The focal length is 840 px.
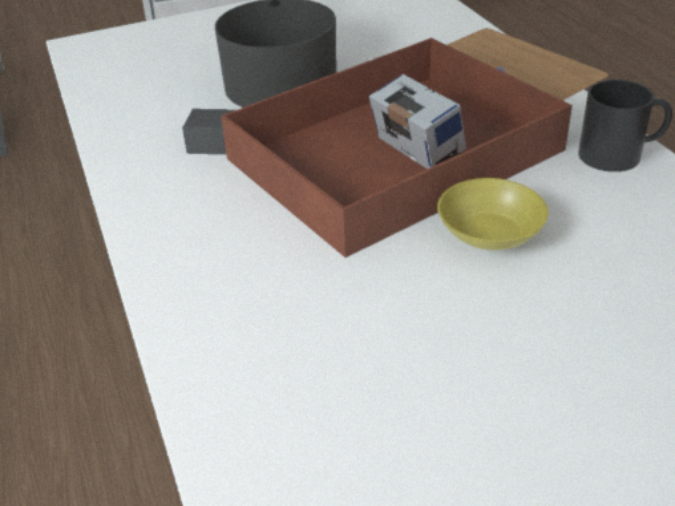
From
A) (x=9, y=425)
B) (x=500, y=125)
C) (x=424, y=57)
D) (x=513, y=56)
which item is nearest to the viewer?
(x=500, y=125)

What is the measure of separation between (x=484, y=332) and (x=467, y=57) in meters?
0.55

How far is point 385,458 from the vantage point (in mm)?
817

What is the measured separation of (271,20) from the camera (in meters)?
1.46

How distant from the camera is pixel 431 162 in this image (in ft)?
3.88

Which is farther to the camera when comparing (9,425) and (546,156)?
(9,425)

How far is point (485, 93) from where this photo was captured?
1.32 meters

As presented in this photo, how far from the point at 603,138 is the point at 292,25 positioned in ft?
1.94

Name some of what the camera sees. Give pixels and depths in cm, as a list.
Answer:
- mug (617, 128): 114.2 cm
- box (205, 132): 124.0 cm
- pot (274, 28): 146.9 cm

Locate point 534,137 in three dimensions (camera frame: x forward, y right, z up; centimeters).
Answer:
(117.0, 27.4, 16.1)

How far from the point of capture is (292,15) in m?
1.45

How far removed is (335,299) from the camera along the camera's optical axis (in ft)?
3.28

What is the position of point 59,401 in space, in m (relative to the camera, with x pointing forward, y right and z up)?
(1.885, -0.632, -0.338)

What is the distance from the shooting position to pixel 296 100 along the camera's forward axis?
1.27m

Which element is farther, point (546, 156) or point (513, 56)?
point (513, 56)

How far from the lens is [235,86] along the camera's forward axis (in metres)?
1.36

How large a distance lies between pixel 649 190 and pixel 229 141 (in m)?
0.59

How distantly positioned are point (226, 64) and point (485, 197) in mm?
499
